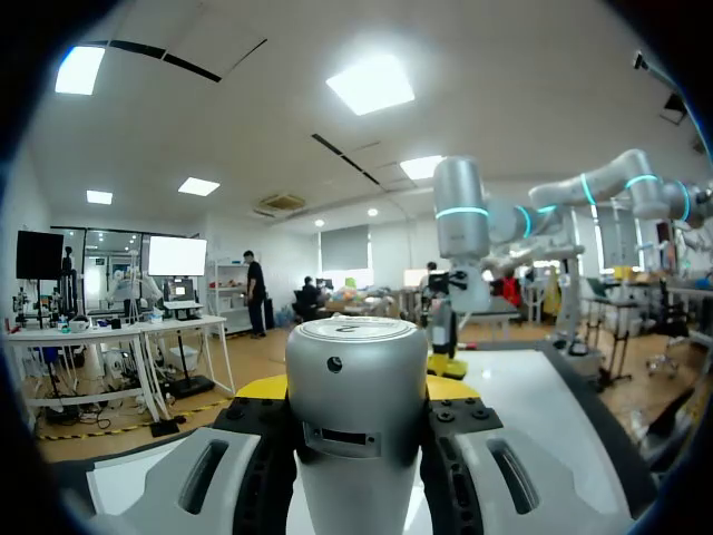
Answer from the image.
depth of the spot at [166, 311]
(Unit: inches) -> Close to 66.4 inches.
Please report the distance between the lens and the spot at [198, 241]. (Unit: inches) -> 74.5 inches from the camera.
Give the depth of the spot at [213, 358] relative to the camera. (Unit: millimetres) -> Its depth is about 2733 millimetres.
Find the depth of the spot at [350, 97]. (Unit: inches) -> Maybe 63.5 inches.
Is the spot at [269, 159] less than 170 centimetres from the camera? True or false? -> false
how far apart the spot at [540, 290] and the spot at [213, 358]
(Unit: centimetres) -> Around 607.6 centimetres.
